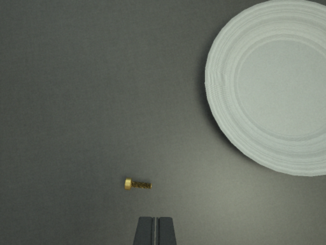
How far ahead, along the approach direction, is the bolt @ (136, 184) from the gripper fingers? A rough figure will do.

The bolt @ (136, 184): 5 in.

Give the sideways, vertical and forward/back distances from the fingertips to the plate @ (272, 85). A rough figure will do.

6 in right, 2 in up and 7 in forward in the hand's frame.

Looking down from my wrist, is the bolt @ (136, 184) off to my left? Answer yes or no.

Yes.

